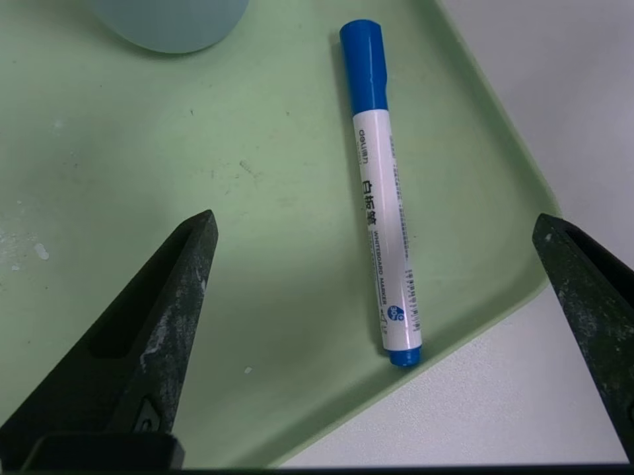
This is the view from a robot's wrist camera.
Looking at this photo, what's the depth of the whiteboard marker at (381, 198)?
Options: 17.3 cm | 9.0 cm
17.3 cm

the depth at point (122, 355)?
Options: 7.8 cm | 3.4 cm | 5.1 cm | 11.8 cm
7.8 cm

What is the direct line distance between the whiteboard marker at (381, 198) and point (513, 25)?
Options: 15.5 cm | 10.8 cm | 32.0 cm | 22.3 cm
10.8 cm

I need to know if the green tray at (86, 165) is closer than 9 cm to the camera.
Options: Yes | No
No

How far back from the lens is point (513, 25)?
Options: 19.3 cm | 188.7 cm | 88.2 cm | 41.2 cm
19.3 cm

